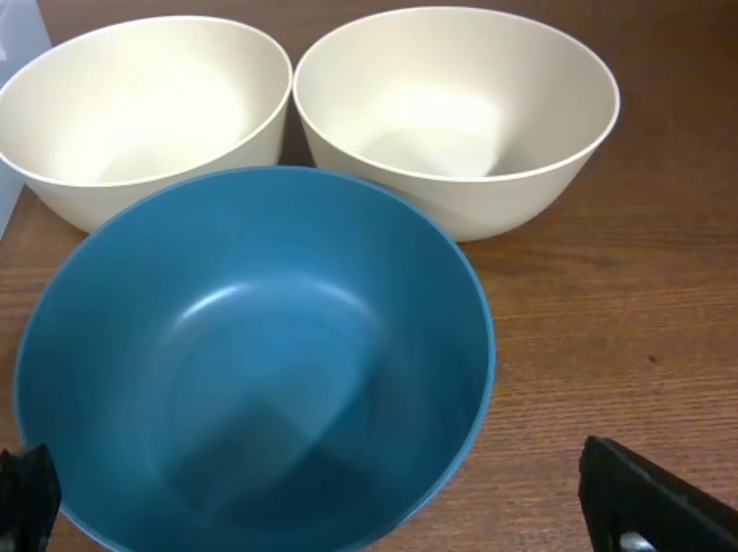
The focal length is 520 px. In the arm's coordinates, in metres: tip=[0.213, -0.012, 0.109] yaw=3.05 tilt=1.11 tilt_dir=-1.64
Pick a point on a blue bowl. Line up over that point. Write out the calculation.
Blue bowl: pixel (254, 356)
Where the gripper would land: below the picture
Gap right in the picture ≈ -0.030 m
Gap up in the picture ≈ 0.094 m
Picture right, in the arm's axes = (cos(yaw), sin(yaw)) = (cos(3.05), sin(3.05)) = (-0.996, 0.091)
Picture up, in the arm's axes = (-sin(yaw), cos(yaw)) = (-0.091, -0.996)
Move = gap right × picture right + gap up × picture up = -0.030 × (-0.996, 0.091) + 0.094 × (-0.091, -0.996) = (0.021, -0.096) m
Target = tip + move = (0.213, -0.012) + (0.021, -0.096) = (0.234, -0.108) m
Length of the move = √(0.021² + (-0.096)²) = 0.098 m
Already lined up (within 0.02 m)? 0.098 ≥ 0.02, so no
